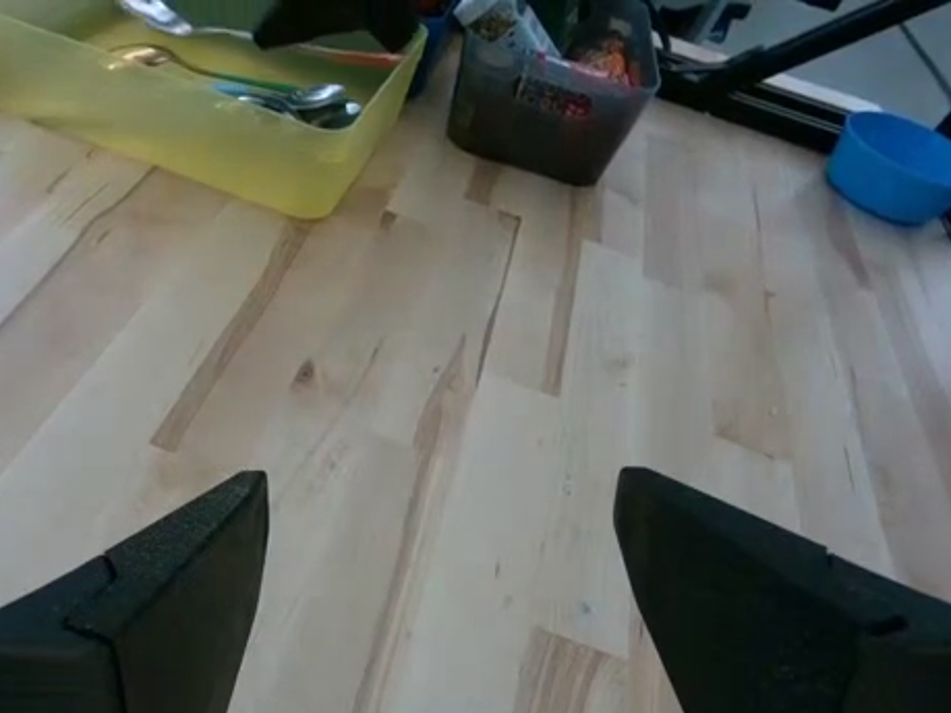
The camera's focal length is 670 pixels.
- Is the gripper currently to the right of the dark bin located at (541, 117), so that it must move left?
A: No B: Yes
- A
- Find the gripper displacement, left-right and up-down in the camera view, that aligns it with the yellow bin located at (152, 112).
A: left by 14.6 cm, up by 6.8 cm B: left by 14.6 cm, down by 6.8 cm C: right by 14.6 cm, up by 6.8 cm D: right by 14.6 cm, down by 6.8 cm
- A
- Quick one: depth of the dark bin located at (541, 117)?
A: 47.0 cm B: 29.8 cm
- A
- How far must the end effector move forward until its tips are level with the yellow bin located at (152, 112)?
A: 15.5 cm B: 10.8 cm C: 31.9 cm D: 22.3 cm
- C
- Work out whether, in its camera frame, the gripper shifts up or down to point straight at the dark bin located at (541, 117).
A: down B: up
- B
